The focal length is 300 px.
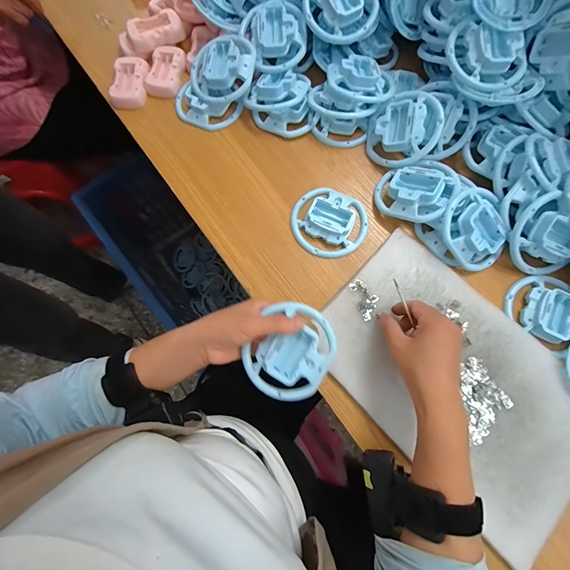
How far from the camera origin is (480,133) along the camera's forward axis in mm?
431

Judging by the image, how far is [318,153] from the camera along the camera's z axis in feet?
1.463

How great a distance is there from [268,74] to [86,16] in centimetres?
39.4

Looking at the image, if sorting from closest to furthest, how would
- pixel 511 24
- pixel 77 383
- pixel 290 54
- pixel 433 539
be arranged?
pixel 433 539
pixel 77 383
pixel 511 24
pixel 290 54

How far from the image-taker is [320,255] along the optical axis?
0.405m

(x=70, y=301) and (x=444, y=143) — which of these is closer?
(x=444, y=143)

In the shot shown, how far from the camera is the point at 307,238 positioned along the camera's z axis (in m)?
0.409

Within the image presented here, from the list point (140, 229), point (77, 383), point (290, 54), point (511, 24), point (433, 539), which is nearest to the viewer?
point (433, 539)

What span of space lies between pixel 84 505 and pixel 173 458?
0.068 m

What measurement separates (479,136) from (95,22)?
705 millimetres

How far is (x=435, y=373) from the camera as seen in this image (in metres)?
0.285

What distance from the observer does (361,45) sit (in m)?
0.458

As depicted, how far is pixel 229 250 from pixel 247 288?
0.189 ft

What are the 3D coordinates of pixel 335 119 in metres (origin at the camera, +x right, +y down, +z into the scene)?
(0.073, -0.240, 0.437)

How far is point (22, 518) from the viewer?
15.5 cm

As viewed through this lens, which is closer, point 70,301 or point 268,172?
point 268,172

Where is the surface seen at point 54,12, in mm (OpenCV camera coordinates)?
(-394, -467, 515)

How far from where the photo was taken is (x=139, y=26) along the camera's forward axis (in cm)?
47.0

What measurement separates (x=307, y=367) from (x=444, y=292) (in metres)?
0.209

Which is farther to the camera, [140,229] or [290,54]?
[140,229]

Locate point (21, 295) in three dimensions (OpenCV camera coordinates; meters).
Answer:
(-0.475, 0.019, 0.544)

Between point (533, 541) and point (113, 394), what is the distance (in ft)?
1.522

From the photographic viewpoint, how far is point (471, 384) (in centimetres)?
35.6
